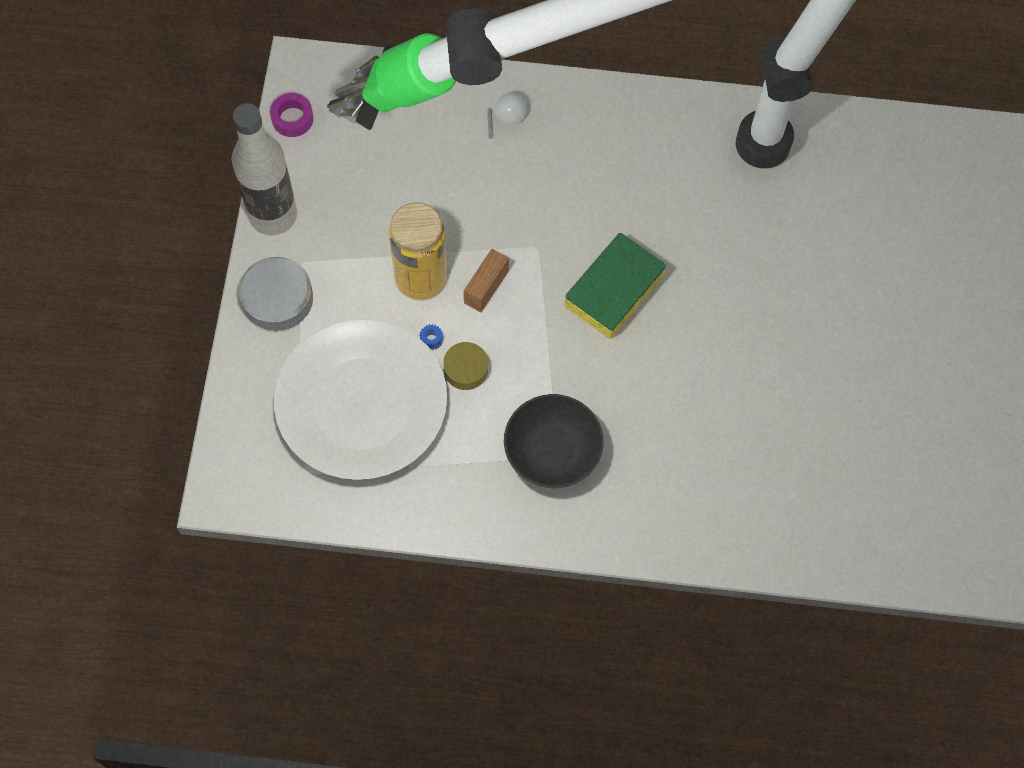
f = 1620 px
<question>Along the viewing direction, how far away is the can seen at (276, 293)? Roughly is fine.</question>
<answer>1.9 m</answer>
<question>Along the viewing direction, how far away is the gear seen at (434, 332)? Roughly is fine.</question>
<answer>1.9 m</answer>
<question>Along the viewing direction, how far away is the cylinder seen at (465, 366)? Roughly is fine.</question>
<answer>1.9 m</answer>
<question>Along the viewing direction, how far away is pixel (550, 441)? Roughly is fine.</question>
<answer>1.9 m</answer>
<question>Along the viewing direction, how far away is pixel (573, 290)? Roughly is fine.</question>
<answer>1.9 m</answer>
